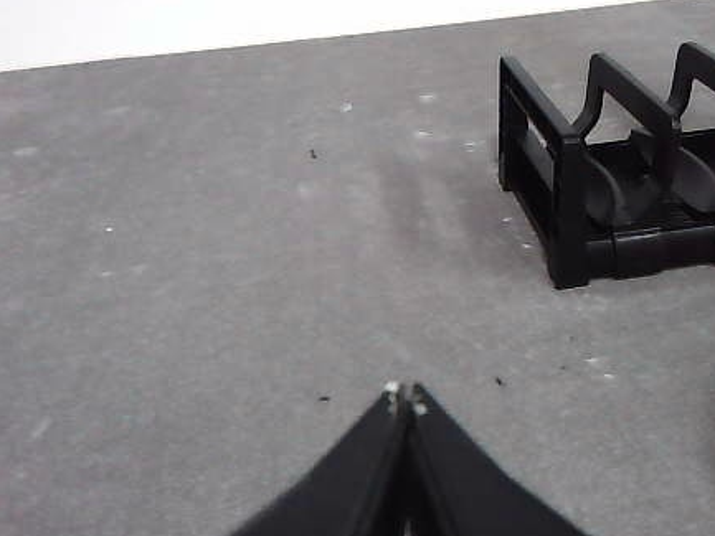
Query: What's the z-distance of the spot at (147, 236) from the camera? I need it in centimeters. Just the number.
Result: 44
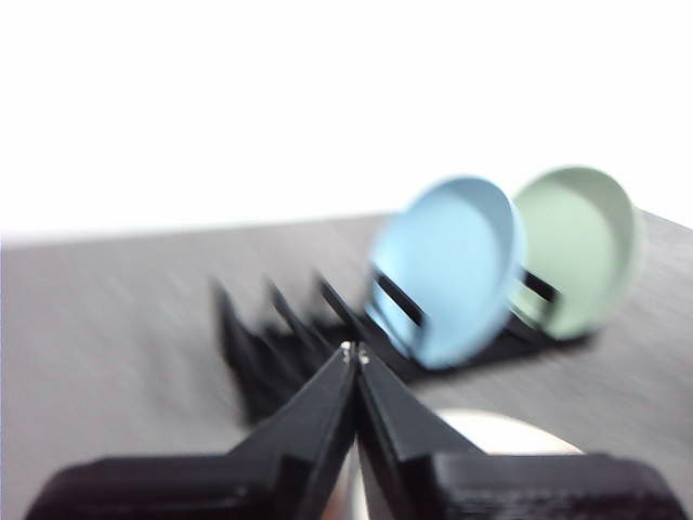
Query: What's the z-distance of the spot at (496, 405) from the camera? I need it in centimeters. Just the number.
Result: 46
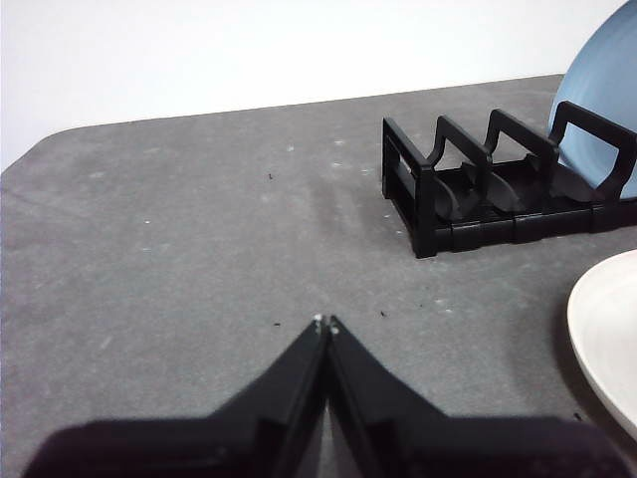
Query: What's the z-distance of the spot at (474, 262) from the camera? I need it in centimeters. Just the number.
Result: 35
